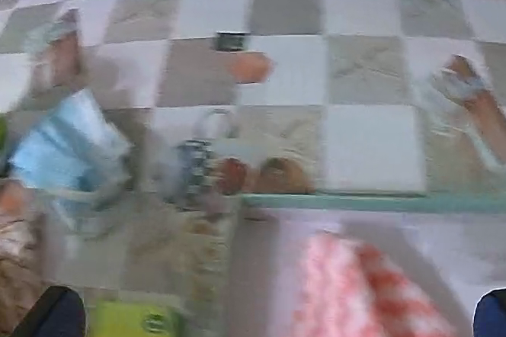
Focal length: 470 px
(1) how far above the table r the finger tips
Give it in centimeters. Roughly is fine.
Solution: 14 cm
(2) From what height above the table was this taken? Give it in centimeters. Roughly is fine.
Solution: 27 cm
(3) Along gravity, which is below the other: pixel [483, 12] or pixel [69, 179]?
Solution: Pixel [483, 12]
